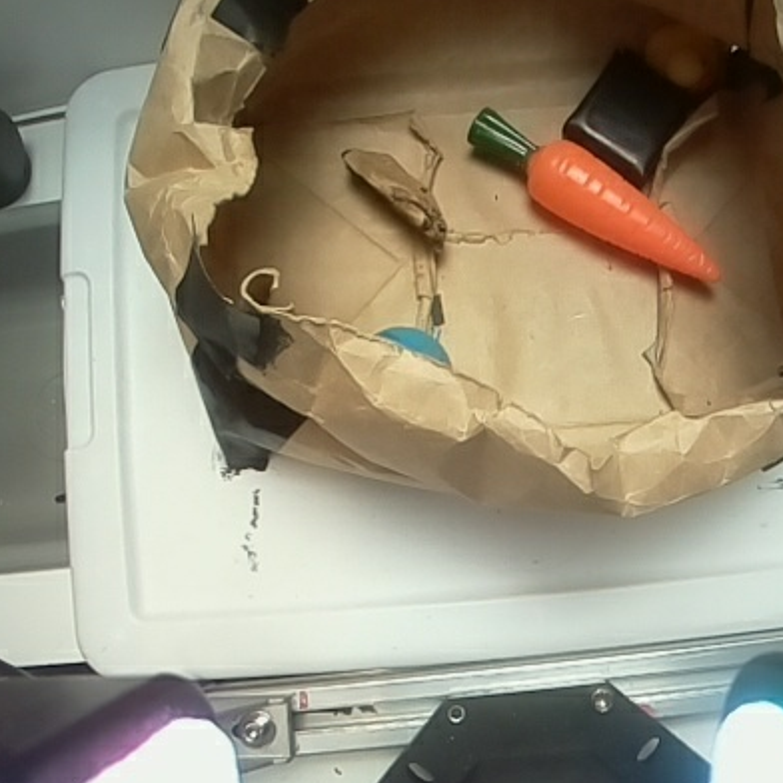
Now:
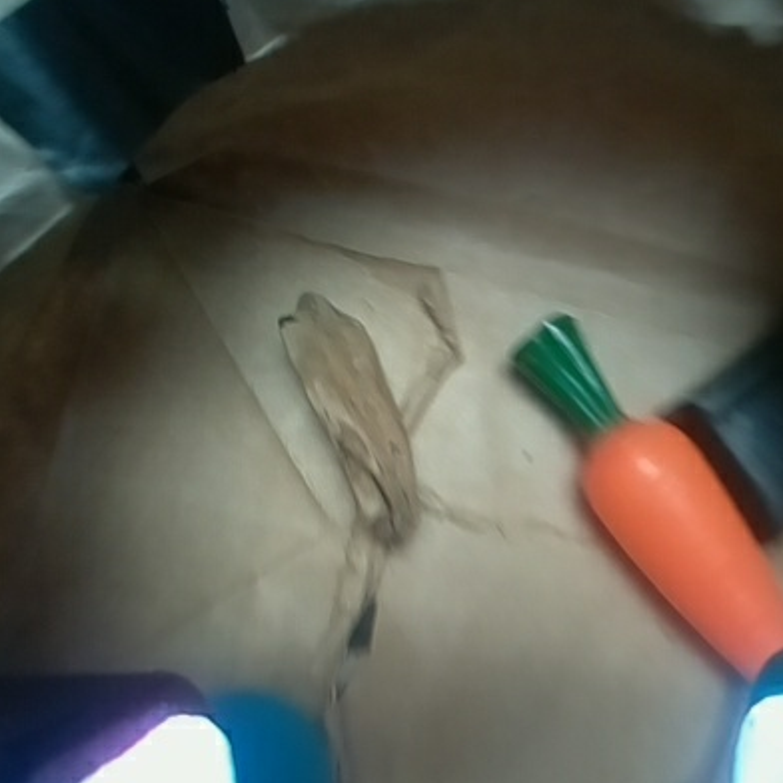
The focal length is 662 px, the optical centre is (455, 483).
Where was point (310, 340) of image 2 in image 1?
[361, 157]
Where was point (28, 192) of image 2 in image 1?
[251, 61]
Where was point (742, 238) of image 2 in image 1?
[572, 40]
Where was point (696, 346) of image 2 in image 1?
[565, 107]
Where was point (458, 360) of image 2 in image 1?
[440, 157]
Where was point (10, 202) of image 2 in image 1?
[246, 65]
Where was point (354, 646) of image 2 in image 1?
[435, 319]
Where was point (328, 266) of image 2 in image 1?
[354, 133]
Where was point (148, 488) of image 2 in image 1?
[294, 278]
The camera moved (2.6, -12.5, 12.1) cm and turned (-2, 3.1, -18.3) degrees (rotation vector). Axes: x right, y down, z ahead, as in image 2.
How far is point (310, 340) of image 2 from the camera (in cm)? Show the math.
In image 1: (361, 157)
Lens distortion: small
Corrected for the turn = (361, 157) rotated by (2, -3.1, 18.3) degrees = (437, 107)
Parallax in y = 107 - 340 = -233 px
Pixels from centre = 107 - 483 = -376 px
Depth = (focal length × move down - pixels from centre × move ahead) / parallax = (662 × (-12.5) - (-376) × 12.1) / (-233) = (-8275 - (-4549.6)) / (-233) = -3725.4 / (-233) = 16.0 cm
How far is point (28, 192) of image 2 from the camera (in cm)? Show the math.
In image 1: (251, 61)
Lens distortion: too large to triangulate
Depth by eye ≈ 8.2 cm
